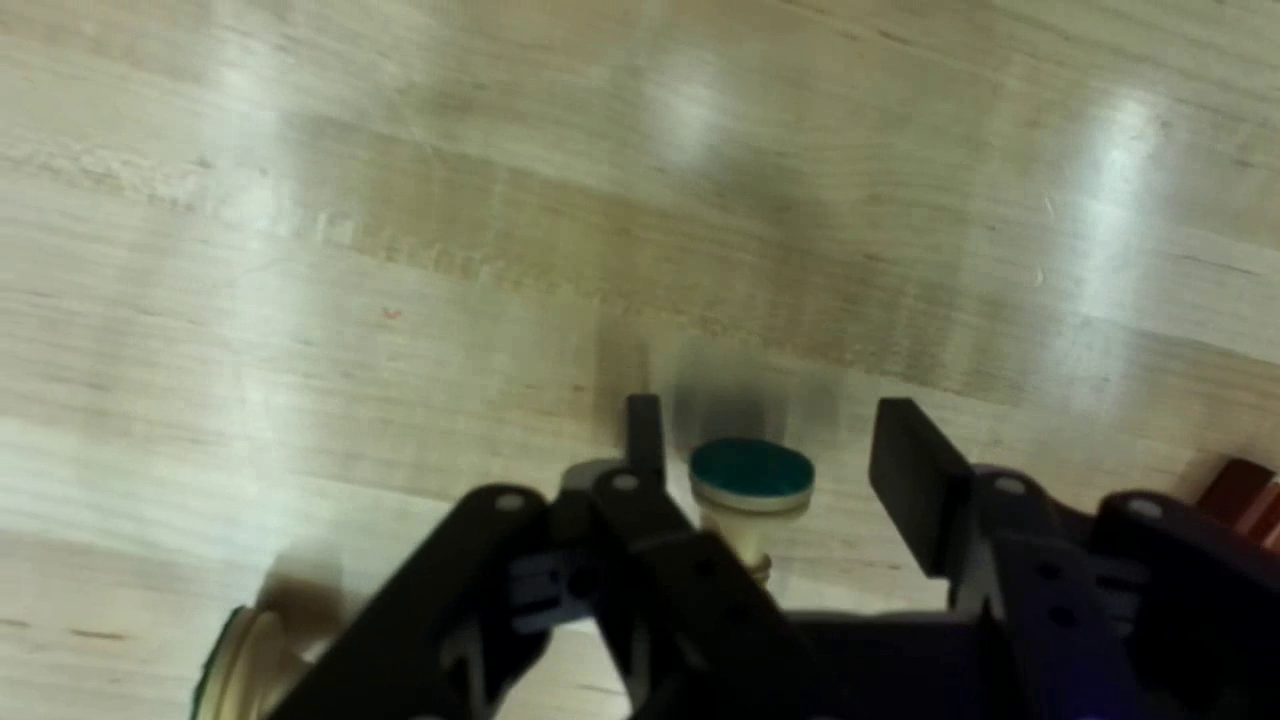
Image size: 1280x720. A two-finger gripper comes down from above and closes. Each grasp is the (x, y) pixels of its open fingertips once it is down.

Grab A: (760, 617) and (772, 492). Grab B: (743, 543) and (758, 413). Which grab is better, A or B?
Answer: B

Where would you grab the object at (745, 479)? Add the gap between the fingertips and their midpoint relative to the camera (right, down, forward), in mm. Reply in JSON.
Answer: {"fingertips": [[734, 558], [744, 397]], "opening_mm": 39, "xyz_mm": [23, 28, 171]}

